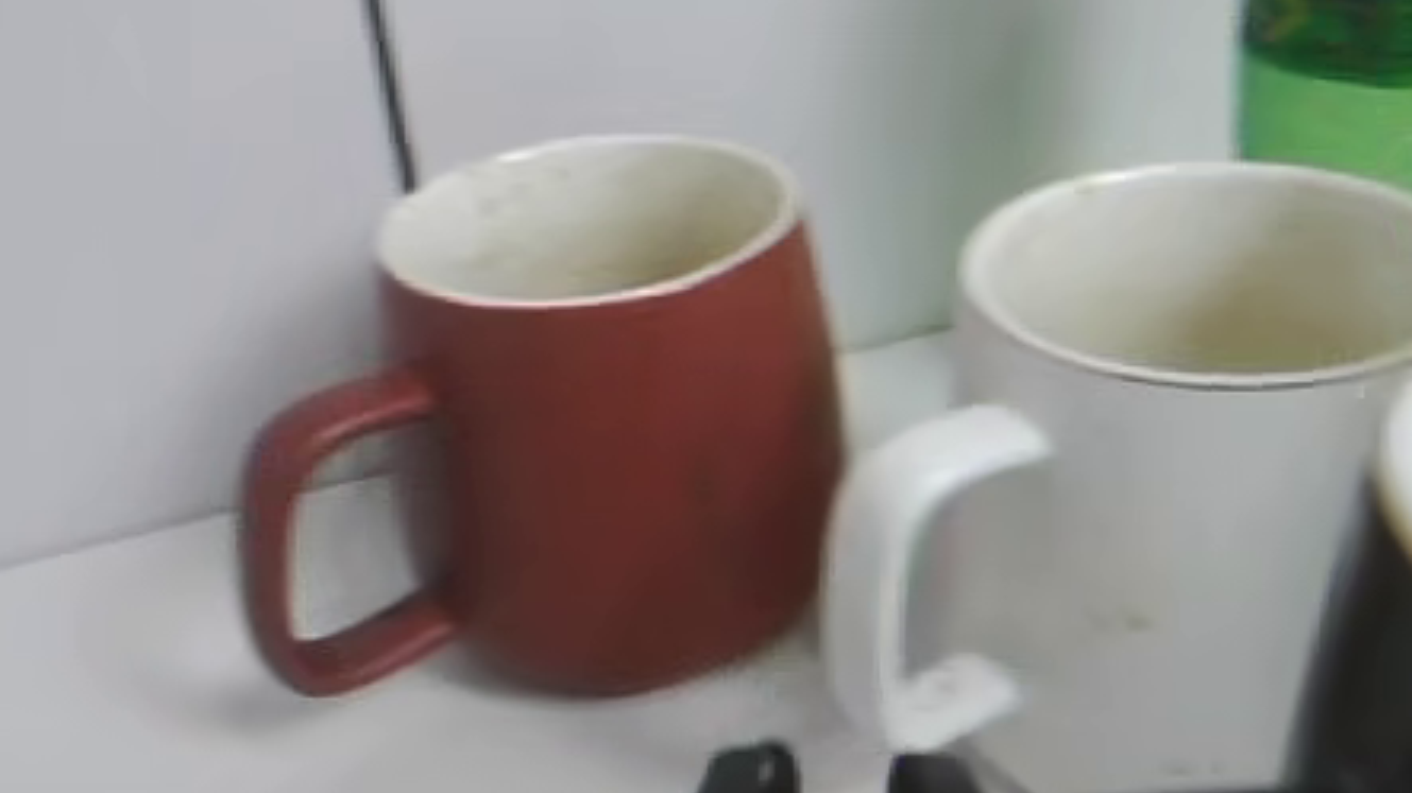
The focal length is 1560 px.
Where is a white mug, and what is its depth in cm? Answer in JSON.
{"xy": [1180, 339], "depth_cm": 28.9}
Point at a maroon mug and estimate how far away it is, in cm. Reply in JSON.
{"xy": [616, 482], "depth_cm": 27.2}
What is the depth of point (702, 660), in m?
0.295
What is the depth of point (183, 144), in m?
0.332
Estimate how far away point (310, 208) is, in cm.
34.8
